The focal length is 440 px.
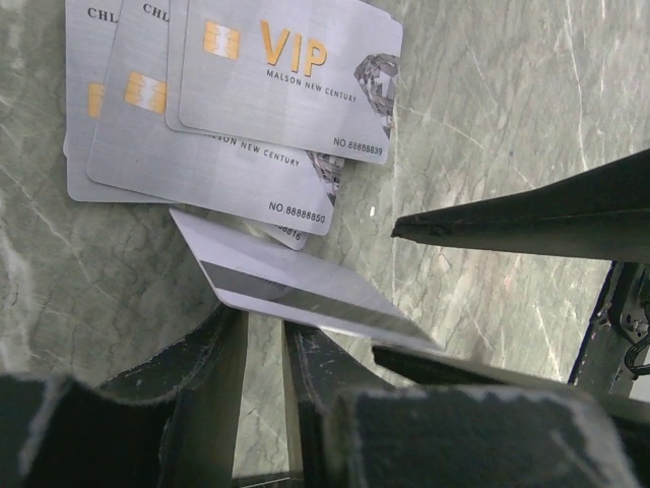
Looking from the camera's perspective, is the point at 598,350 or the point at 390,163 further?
the point at 598,350

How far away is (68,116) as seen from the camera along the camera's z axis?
10.6cm

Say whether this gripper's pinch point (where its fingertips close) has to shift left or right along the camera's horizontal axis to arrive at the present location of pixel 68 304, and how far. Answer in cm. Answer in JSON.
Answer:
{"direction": "left", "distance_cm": 5.1}

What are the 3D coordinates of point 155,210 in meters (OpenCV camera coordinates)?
(-0.051, -0.010, 0.128)

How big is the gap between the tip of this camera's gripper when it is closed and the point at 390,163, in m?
0.082

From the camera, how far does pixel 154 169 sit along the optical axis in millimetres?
121

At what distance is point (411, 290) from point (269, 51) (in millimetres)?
125

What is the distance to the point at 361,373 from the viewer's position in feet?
0.259

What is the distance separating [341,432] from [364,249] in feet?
0.506

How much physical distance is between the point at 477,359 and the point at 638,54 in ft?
0.829

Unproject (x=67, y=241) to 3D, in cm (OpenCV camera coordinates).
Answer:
(-7.0, -0.1, 11.3)

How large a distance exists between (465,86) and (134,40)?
15.5 centimetres

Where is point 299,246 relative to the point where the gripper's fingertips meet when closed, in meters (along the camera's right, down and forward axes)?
(0.011, -0.017, 0.015)

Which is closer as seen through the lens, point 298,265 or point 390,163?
point 298,265

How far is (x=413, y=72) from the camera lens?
0.190 metres

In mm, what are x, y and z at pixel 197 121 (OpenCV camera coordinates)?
(-37, -36, 126)

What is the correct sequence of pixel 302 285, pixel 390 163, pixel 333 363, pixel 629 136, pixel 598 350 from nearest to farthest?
pixel 333 363, pixel 302 285, pixel 390 163, pixel 629 136, pixel 598 350

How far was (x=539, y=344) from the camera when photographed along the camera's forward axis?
0.303 meters

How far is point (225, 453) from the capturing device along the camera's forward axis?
0.096 meters

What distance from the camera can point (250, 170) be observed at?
14.0 cm

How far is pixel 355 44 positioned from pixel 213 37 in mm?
56

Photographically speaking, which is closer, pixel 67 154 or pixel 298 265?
pixel 67 154

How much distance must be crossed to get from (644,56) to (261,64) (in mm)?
332

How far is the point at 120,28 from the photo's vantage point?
0.361 ft

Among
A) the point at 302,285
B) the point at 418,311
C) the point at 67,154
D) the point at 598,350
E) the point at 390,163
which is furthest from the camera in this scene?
the point at 598,350

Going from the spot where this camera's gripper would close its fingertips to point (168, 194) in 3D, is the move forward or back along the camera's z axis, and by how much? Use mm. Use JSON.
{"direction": "back", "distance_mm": 23}

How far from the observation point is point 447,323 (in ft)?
0.764
